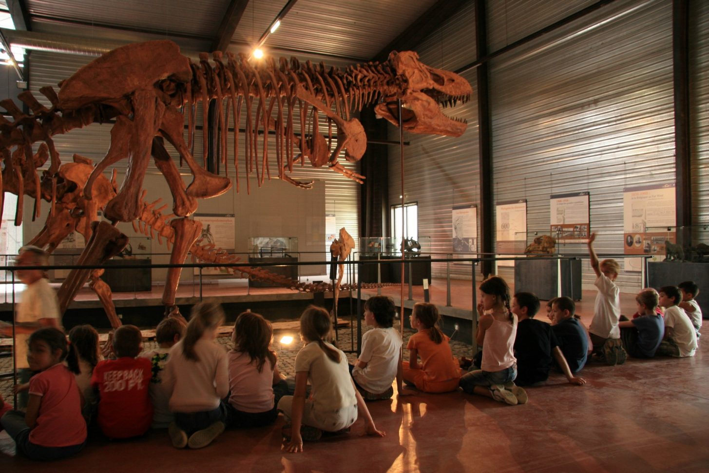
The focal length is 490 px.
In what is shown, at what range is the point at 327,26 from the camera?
49.7 feet

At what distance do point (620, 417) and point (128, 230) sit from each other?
44.5ft

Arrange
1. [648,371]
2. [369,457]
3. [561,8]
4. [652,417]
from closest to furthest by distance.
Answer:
[369,457], [652,417], [648,371], [561,8]

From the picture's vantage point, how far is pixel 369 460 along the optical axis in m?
2.88

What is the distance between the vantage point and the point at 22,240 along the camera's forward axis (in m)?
14.5

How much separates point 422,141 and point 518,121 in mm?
4649

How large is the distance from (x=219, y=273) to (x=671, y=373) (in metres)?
11.3

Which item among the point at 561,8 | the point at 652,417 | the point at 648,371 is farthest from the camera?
the point at 561,8

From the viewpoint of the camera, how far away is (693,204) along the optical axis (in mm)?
9281

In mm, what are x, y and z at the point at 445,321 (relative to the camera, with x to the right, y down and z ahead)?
(1821, 1690, 9883)

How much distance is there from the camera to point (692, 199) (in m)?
9.30

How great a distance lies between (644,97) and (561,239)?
356 centimetres

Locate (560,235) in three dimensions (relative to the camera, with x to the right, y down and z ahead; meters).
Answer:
(4.97, -0.02, 11.95)

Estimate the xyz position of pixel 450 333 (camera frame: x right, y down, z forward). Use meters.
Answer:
(1.90, 1.92, 9.77)

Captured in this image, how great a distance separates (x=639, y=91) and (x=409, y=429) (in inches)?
392

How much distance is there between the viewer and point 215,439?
315 centimetres

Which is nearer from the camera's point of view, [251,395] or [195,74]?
[251,395]

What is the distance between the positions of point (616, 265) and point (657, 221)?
17.6 feet

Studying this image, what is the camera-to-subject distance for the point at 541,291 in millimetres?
9203

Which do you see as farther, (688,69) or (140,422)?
(688,69)

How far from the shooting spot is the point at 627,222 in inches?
412

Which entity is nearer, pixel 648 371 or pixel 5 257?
pixel 648 371

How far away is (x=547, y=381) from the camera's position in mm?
4488
